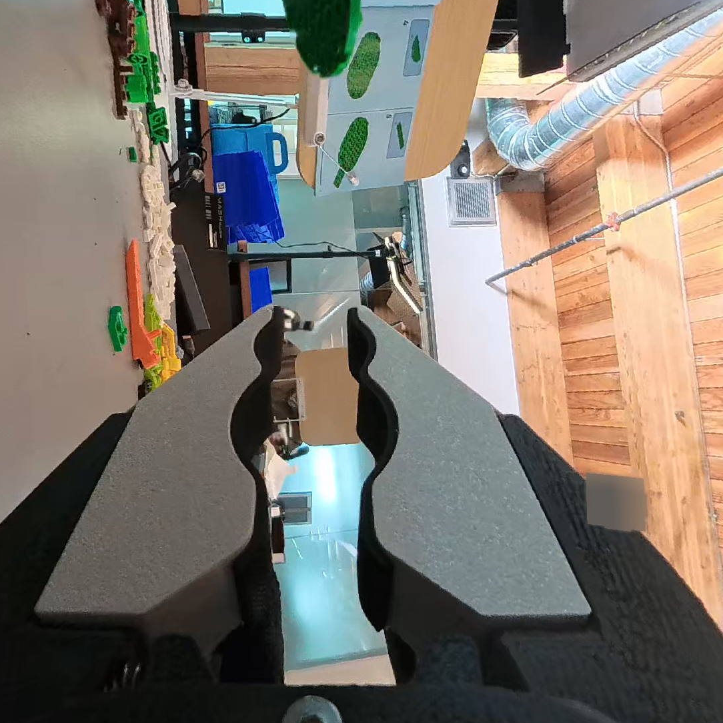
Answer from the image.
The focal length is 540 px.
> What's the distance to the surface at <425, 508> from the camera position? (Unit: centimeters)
It's 7.9cm away.
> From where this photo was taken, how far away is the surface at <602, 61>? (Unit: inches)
It's about 32.7in away.
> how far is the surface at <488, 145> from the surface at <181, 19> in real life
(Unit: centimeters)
approx 394.4cm
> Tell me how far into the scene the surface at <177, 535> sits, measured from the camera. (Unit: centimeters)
About 7.2cm from the camera.
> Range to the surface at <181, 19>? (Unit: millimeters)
Estimated at 758mm.
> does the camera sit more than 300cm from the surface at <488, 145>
Yes
